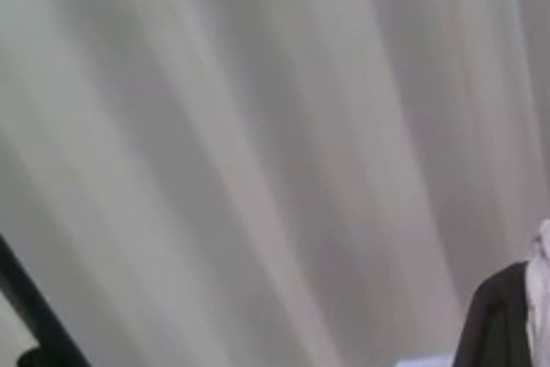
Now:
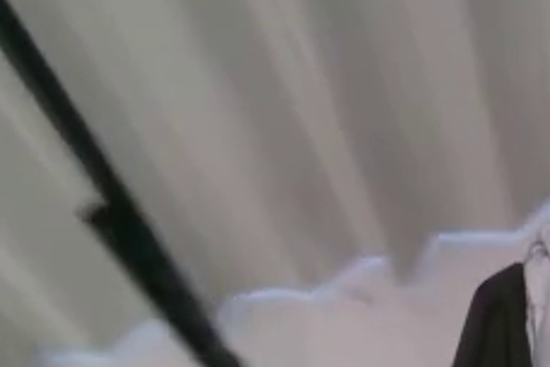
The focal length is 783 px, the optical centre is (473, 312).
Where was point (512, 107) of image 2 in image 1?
[466, 236]
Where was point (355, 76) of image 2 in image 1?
[311, 213]
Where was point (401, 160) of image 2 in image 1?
[359, 292]
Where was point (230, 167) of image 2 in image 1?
[187, 306]
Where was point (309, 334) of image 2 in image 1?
out of view
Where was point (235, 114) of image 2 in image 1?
[191, 254]
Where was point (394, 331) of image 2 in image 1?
out of view
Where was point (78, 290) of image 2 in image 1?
out of view
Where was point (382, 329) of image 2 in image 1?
out of view
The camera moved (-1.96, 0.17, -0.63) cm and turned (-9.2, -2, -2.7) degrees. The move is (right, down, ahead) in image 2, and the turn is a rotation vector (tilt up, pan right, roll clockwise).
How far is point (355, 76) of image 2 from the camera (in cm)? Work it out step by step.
Same point in image 1: (311, 213)
Lens distortion: small
Corrected for the turn = (311, 213) rotated by (9.2, 2, 2.7) degrees = (342, 75)
Shift in x = 342 − 355 = -13 px
Pixels from centre = 342 − 473 = -131 px
Depth = (focal length × move right − pixels from centre × move ahead) ÷ shift = (783 × (-1.96) − (-131) × (-0.63)) ÷ (-13) = (-1534.68 − 82.53) ÷ (-13) = -1617.21 ÷ (-13) = 124.4 cm
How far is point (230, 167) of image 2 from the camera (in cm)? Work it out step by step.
Same point in image 1: (187, 306)
Lens distortion: small
Corrected for the turn = (187, 306) rotated by (9.2, 2, 2.7) degrees = (217, 167)
Shift in x = 217 − 230 = -13 px
Pixels from centre = 217 − 473 = -256 px
Depth = (focal length × move right − pixels from centre × move ahead) ÷ shift = (783 × (-1.96) − (-256) × (-0.63)) ÷ (-13) = (-1534.68 − 161.28) ÷ (-13) = -1695.96 ÷ (-13) = 130.5 cm
